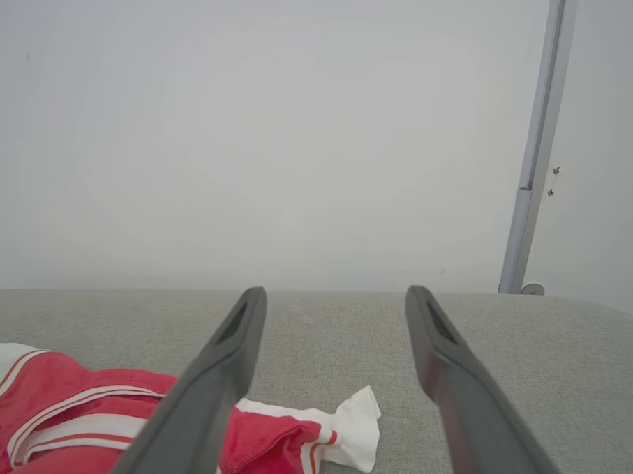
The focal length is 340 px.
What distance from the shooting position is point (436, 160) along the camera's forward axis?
554 millimetres

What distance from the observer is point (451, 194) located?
1.877ft

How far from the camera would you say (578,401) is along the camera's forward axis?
0.938 ft

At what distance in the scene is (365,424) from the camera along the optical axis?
0.790 feet

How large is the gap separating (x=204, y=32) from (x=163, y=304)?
0.395 meters

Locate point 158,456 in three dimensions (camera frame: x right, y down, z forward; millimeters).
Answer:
(-28, 39, 61)

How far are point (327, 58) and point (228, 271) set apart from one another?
0.401m

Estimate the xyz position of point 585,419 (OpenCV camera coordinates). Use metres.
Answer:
(0.217, 0.148, 0.268)

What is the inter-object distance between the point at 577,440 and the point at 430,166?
1.337 feet

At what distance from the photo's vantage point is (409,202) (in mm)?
582

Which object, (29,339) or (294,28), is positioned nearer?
(29,339)

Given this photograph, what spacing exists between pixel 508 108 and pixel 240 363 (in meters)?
0.579

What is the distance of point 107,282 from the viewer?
0.684 m

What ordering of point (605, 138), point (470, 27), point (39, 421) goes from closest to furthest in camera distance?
point (39, 421) → point (470, 27) → point (605, 138)

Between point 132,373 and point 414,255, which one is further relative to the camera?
point 414,255

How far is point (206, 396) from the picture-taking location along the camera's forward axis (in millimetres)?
75

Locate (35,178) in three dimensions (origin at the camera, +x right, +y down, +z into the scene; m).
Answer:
(-0.493, -0.102, 0.615)

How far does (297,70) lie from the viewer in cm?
52.3

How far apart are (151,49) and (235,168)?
211 mm

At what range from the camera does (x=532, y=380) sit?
309 millimetres

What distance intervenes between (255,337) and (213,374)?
18mm

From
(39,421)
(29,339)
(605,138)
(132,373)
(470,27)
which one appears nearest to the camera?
(39,421)

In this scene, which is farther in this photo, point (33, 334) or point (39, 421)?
point (33, 334)
